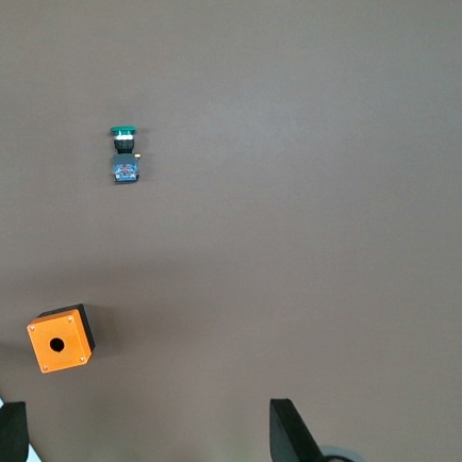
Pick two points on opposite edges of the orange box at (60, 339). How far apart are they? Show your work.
Actual size ≈ 8.5 cm
Edge pixels: (33, 347), (89, 331)
Size in pixels = √((89 − 33)² + (347 − 331)²) = 58 px
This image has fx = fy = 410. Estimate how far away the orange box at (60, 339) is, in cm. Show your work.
Depth = focal length × actual size / size in pixels = 410 × 8.5 / 58 = 60.1 cm
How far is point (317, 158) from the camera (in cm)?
61.2
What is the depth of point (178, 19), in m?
0.582
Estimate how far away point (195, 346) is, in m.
0.667
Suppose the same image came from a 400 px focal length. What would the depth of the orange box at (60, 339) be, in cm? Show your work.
Depth = focal length × actual size / size in pixels = 400 × 8.5 / 58 = 58.6 cm
